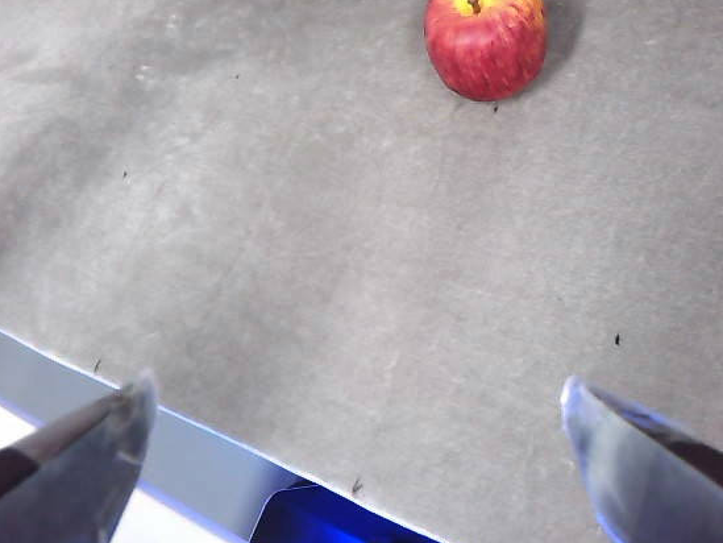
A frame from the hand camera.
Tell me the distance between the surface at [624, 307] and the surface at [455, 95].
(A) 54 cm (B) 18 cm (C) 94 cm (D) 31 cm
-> (B)
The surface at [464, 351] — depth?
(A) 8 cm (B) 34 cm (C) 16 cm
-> (B)
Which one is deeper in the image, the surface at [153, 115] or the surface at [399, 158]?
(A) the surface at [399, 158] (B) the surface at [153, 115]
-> (B)
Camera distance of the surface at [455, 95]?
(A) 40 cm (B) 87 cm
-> (A)
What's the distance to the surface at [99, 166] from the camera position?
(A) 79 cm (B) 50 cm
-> (B)
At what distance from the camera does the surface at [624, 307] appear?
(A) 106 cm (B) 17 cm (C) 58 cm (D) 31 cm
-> (D)
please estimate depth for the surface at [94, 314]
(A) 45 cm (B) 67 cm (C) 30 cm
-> (A)
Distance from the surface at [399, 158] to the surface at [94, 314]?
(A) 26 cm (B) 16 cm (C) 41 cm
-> (A)
